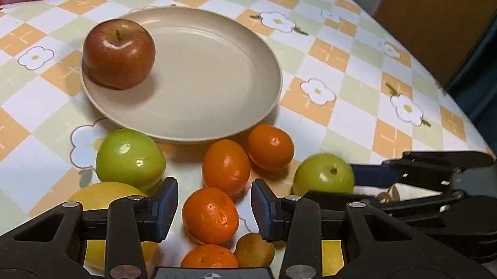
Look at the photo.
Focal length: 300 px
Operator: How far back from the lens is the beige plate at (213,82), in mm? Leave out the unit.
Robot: 300
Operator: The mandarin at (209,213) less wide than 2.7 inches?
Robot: yes
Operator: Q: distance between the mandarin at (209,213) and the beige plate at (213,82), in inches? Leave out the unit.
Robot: 6.1
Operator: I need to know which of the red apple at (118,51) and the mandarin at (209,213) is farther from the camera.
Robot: red apple
